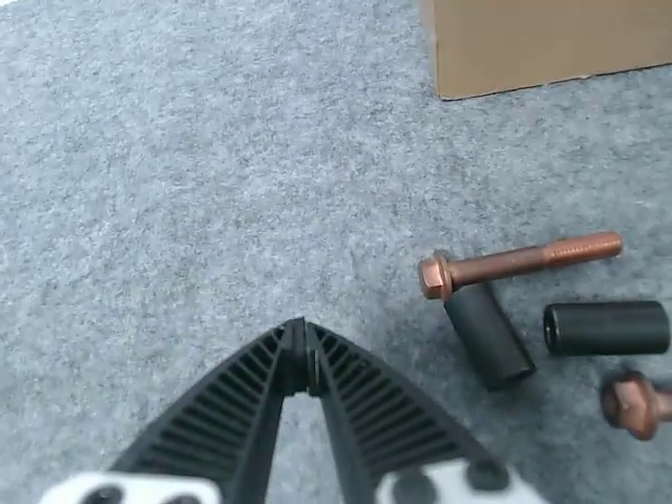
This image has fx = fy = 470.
**Find the depth of pixel column 413, row 464. Report lengths in millimeters. Just the number.**
79

**Checking: how far is pixel column 401, row 87 from my camera right now, in millimeters? Just the number.**
248

**Guess how far pixel column 165, row 438 is from the lens. Report lengths in millimeters. Just the number.**
85

